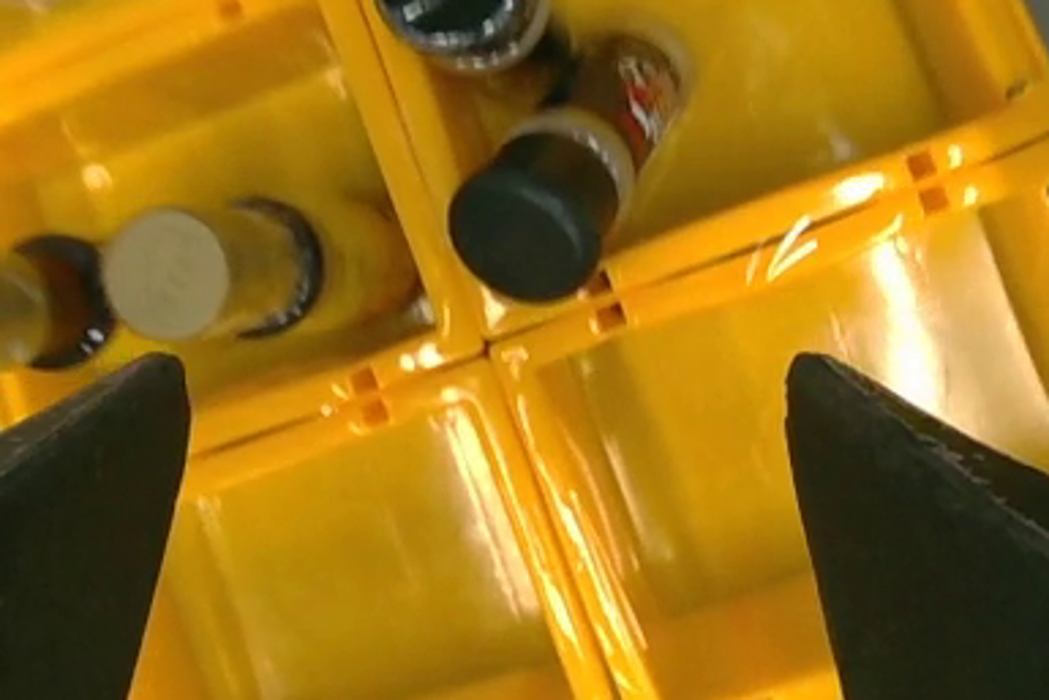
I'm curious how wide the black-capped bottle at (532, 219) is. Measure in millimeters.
approximately 35 millimeters
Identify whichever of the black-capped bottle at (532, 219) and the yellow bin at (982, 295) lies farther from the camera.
the yellow bin
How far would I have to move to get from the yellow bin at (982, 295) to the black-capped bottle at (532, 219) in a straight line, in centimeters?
approximately 16.9 centimeters
